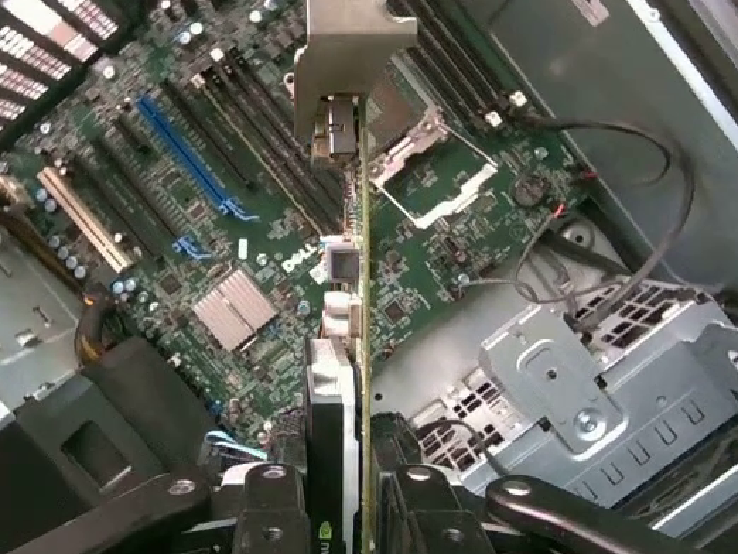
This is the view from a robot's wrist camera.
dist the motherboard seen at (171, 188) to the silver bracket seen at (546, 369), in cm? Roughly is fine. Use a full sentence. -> The direct distance between the motherboard seen at (171, 188) and the silver bracket seen at (546, 369) works out to 26 centimetres.
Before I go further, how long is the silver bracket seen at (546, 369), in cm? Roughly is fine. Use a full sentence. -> The object referred to as the silver bracket seen at (546, 369) is roughly 9 centimetres long.
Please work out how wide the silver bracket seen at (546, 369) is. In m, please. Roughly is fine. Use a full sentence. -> The width across the silver bracket seen at (546, 369) works out to 0.05 metres.
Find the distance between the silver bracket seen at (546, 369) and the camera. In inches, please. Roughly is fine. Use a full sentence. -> Looking through the camera, the silver bracket seen at (546, 369) is about 12 inches away.
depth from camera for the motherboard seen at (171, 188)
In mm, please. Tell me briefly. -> The motherboard seen at (171, 188) sits 386 millimetres from the camera.
